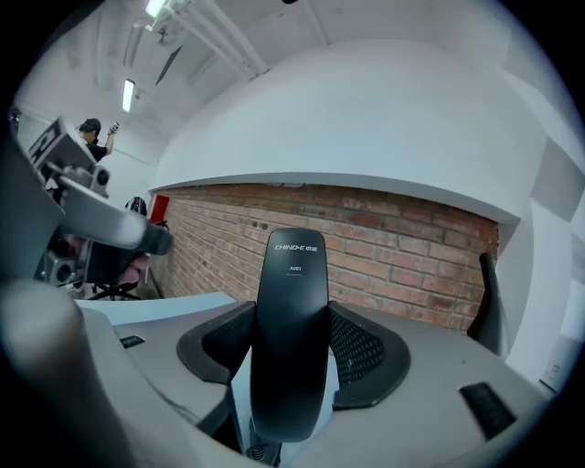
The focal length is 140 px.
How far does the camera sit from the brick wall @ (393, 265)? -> Approximately 42.7 cm.
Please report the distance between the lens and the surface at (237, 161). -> Around 70.4 cm.
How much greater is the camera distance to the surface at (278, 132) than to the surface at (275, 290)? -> 50.0 cm behind.
